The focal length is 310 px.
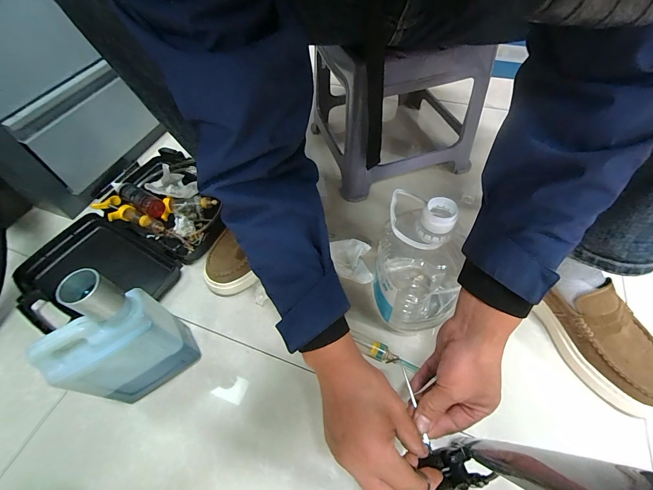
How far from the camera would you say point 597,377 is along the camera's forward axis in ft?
1.345

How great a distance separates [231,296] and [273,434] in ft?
0.753

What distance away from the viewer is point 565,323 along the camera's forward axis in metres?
0.437

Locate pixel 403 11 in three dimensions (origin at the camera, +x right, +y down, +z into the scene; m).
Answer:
(0.095, -0.288, 0.378)

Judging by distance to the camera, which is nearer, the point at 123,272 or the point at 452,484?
the point at 452,484

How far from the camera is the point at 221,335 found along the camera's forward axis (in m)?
0.505

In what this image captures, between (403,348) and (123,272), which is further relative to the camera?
(123,272)

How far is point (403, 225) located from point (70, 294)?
50.4 cm

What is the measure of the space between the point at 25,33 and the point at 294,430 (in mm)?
761

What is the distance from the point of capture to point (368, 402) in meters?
0.297

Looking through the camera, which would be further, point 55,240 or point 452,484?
point 55,240

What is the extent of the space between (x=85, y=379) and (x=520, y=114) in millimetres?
531

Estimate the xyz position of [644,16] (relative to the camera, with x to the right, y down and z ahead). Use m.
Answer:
(0.135, -0.097, 0.130)

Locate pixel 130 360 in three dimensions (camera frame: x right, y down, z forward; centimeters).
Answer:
(-23.9, 14.1, 37.4)

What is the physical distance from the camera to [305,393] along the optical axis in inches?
17.61

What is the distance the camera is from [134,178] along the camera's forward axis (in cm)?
65.3

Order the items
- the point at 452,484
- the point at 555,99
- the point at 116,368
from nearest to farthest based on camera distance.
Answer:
the point at 555,99
the point at 452,484
the point at 116,368

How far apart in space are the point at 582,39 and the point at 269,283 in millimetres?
328

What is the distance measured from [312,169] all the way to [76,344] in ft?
1.072

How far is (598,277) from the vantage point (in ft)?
1.320

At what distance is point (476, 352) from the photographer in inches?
12.02

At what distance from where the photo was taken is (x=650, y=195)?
0.304m

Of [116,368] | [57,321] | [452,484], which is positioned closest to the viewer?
[452,484]
